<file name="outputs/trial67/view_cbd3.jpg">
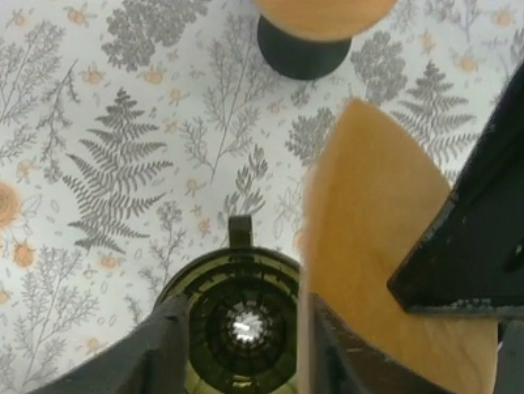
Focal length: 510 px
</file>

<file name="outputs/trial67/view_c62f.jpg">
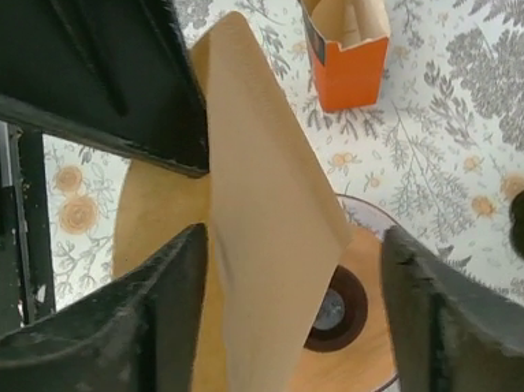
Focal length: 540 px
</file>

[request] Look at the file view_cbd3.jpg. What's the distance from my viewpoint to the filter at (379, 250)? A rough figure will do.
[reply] approximately 15 cm
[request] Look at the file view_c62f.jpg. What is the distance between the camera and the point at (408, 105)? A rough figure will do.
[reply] approximately 55 cm
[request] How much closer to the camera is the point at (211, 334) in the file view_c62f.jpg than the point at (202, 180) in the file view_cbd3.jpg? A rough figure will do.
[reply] 34 cm
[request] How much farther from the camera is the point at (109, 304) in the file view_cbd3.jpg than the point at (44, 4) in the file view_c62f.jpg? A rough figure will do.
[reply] 34 cm
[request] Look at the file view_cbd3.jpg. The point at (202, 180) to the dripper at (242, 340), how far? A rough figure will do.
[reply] approximately 19 cm
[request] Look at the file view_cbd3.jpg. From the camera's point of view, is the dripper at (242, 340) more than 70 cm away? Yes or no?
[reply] no
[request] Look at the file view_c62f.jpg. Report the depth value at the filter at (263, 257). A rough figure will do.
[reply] approximately 17 cm
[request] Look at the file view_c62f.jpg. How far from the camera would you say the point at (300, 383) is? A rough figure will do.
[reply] approximately 35 cm
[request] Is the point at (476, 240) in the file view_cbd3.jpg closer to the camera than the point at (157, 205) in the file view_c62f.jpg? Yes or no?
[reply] yes
